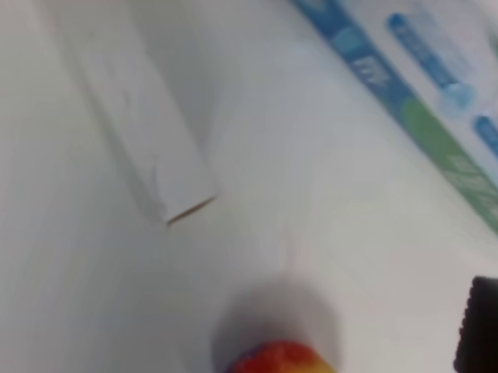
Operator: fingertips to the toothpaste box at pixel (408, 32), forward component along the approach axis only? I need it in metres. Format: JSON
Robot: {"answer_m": 0.170}
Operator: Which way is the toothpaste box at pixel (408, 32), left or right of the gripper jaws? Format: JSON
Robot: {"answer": "right"}
